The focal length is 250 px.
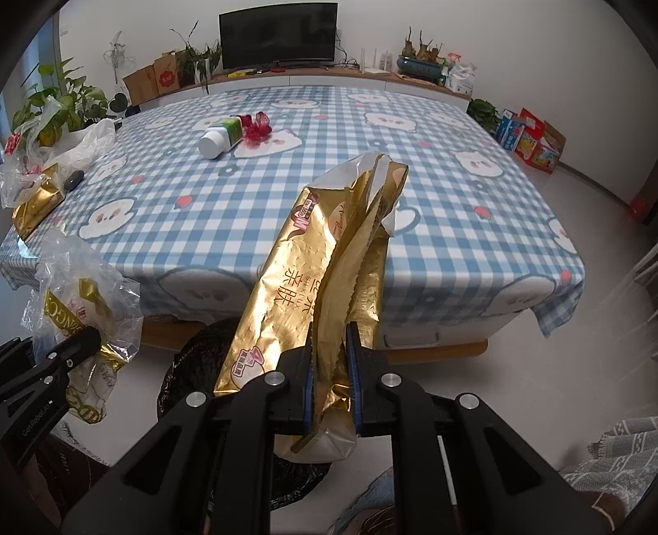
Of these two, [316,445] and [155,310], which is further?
[155,310]

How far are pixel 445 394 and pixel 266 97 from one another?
867 mm

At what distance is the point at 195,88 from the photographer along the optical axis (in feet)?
3.689

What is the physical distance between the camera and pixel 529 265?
0.225 metres

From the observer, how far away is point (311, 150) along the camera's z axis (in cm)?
32.3

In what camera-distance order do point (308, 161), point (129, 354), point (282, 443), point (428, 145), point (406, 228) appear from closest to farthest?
1. point (282, 443)
2. point (129, 354)
3. point (406, 228)
4. point (308, 161)
5. point (428, 145)

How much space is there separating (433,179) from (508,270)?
153mm

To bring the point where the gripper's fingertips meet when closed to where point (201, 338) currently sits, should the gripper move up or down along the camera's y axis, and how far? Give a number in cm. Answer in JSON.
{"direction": "down", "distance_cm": 7.4}

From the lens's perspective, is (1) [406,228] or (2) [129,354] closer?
(2) [129,354]

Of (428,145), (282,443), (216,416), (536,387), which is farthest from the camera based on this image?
(536,387)

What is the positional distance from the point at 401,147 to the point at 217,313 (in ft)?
1.127

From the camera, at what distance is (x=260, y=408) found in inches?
2.38

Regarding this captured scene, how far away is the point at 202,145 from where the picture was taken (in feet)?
0.939

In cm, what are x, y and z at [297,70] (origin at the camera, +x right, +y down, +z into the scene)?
(-22.8, -119.1, 118.0)

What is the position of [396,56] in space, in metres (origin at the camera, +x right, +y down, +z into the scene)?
(0.398, -1.380, 1.197)

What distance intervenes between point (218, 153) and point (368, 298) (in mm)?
294

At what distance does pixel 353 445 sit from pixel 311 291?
0.295ft

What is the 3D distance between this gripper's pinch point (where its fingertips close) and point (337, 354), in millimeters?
22

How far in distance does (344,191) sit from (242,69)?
173.0 centimetres

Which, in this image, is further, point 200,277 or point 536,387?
point 536,387

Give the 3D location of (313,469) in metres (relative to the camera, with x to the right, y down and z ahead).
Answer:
(-0.029, 0.269, 0.260)

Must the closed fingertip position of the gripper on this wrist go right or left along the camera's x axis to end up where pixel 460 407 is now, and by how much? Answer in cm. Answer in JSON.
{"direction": "right", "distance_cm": 3.5}

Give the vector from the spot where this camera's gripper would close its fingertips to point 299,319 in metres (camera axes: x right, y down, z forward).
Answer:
(-0.022, -0.007, 0.012)

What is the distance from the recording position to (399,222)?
0.245 meters

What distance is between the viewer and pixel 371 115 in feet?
1.395

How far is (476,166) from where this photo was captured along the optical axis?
1.126 ft

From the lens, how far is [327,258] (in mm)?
161
